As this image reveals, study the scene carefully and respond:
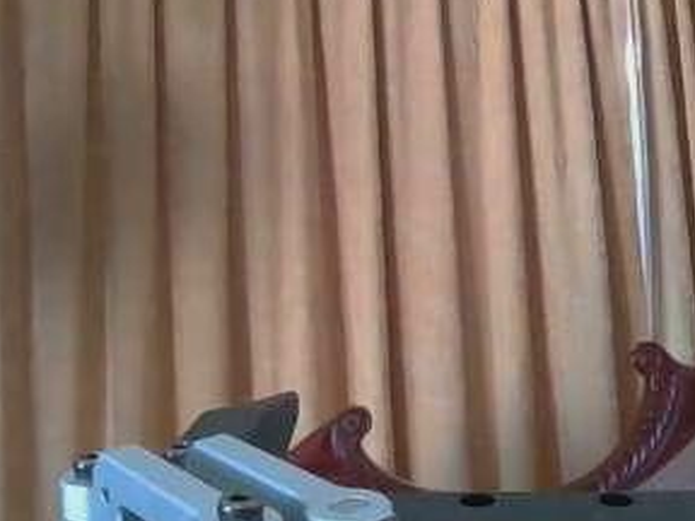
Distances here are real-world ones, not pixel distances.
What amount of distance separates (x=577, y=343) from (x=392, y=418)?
0.48m

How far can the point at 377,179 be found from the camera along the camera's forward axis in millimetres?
2312

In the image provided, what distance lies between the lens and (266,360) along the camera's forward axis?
2.32 m

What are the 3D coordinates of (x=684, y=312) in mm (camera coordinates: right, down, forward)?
(821, 129, 2248)

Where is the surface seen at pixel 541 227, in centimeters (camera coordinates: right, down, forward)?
(47.5, -7.9, 228.4)

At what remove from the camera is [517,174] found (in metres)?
2.29

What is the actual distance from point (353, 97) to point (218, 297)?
1.900 ft

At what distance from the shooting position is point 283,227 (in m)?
2.32

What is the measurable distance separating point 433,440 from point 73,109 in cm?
116.6

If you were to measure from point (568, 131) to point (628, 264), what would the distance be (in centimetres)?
35.7

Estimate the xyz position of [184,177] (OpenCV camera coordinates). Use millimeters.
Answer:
(-384, -203, 2344)

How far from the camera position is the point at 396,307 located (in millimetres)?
2301

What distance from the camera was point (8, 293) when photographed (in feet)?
7.68

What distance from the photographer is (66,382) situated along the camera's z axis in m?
2.34

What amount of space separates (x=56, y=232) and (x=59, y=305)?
0.558 ft

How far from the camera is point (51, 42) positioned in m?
2.37

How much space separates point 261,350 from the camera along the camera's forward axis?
2.33 meters

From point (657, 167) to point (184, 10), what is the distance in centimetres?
122.7
